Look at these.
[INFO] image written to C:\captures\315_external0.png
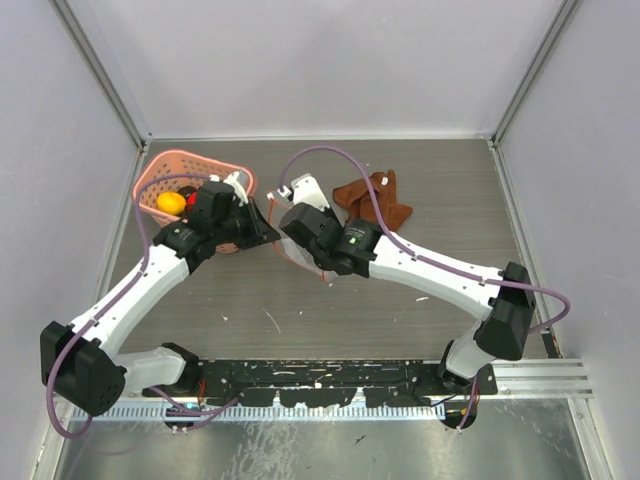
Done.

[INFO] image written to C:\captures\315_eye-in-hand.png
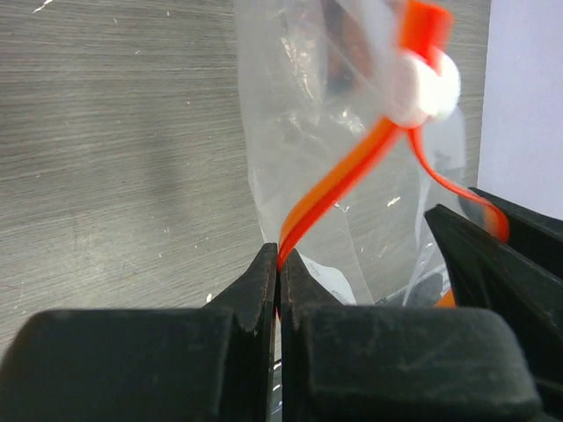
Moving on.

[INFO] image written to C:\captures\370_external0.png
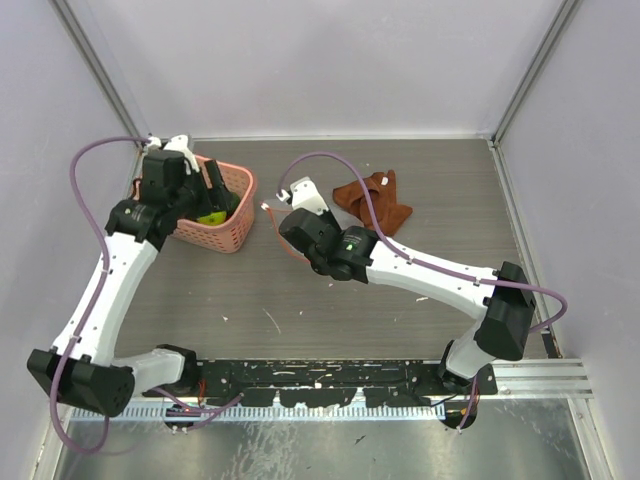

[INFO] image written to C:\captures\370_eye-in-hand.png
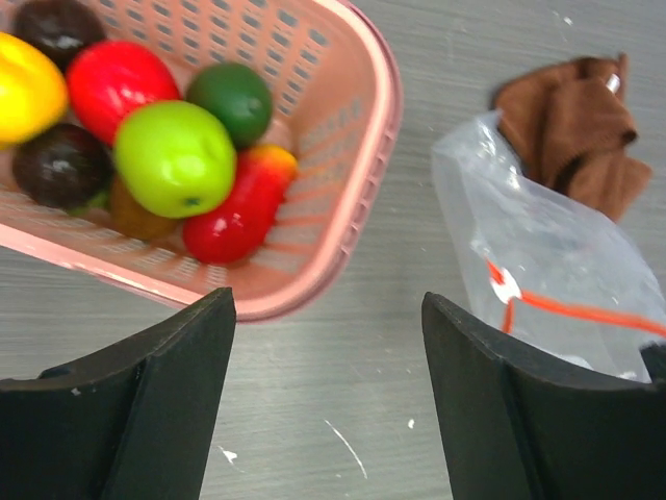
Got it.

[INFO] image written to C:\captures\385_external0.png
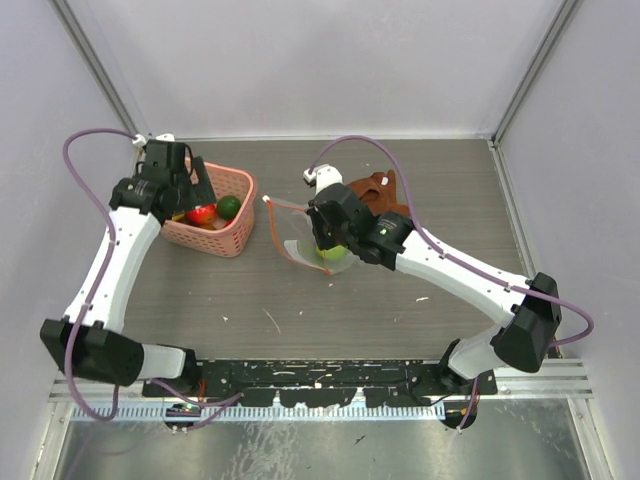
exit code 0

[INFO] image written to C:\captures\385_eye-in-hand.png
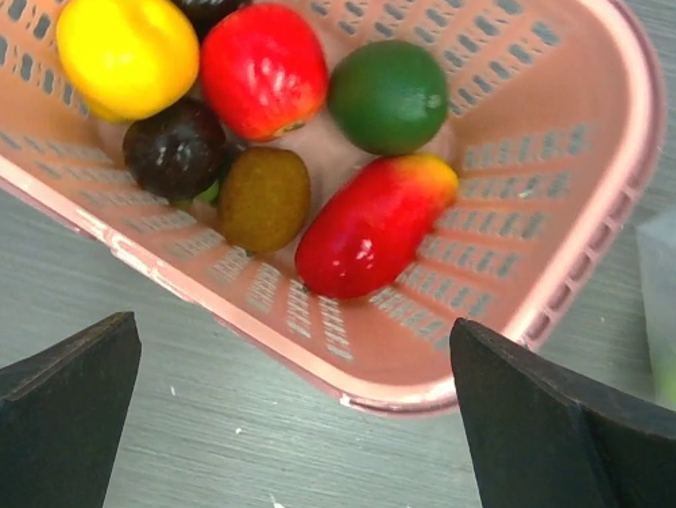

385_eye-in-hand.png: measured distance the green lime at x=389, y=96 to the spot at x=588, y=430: 24.7 centimetres
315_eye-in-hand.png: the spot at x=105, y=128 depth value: 26.4 centimetres
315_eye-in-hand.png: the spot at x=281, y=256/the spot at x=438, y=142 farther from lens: The spot at x=438, y=142
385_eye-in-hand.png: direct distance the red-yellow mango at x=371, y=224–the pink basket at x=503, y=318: 12.0 centimetres
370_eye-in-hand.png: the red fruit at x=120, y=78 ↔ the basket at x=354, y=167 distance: 18.6 centimetres
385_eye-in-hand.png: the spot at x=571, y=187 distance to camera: 23.7 centimetres
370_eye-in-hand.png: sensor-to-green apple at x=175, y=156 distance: 25.7 centimetres
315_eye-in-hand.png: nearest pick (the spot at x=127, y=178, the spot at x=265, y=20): The spot at x=127, y=178
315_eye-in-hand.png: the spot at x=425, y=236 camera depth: 58.9 centimetres
